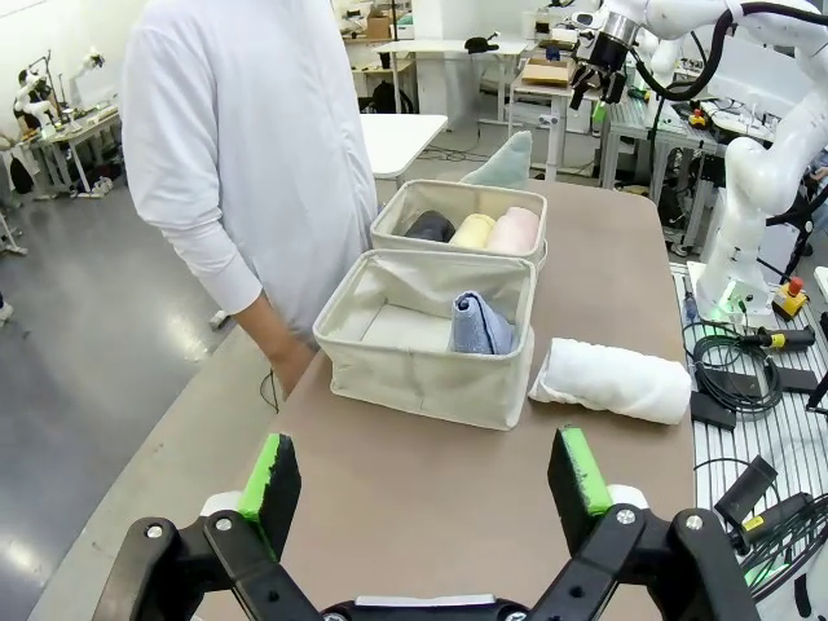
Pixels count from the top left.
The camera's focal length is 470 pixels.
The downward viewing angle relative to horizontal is 41 degrees.
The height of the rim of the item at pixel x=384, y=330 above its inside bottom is 12.4 cm.
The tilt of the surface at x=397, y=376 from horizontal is 87 degrees.
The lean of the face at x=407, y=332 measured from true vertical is 89 degrees.
